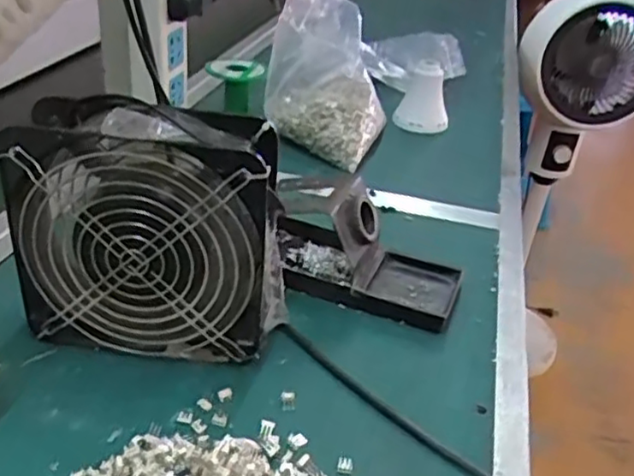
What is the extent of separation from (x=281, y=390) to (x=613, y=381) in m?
1.40

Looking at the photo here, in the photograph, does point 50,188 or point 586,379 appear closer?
point 50,188

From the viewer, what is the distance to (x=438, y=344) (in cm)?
46.0

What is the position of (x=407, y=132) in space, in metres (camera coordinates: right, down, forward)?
(0.107, -0.125, 0.792)

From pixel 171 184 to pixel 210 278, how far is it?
63 millimetres

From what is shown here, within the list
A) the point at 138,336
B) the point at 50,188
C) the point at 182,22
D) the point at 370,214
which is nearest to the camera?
the point at 50,188

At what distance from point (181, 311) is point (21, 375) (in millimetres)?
105

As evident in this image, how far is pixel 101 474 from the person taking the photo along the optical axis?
0.34 meters

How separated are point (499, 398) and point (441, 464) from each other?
6.9 centimetres

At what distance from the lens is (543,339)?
5.466 ft

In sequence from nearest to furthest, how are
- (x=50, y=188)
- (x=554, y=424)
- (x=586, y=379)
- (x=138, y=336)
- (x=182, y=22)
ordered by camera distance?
(x=50, y=188) → (x=138, y=336) → (x=182, y=22) → (x=554, y=424) → (x=586, y=379)

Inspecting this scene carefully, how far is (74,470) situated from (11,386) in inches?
3.03

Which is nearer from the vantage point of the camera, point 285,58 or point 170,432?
point 170,432

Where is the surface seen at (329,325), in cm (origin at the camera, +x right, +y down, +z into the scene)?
(0.9, 6.2, 47.2)

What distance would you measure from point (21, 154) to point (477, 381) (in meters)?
0.30

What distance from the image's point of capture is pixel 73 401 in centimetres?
38.7

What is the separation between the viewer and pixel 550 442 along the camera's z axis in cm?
139.1

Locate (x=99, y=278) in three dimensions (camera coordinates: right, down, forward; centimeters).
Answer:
(-13.0, 2.4, 39.6)

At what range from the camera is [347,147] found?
672 millimetres

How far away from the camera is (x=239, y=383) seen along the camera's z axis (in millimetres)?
413

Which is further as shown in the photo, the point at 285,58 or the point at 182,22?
the point at 285,58

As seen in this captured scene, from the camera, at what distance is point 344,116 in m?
0.67

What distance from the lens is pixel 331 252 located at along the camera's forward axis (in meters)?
0.53
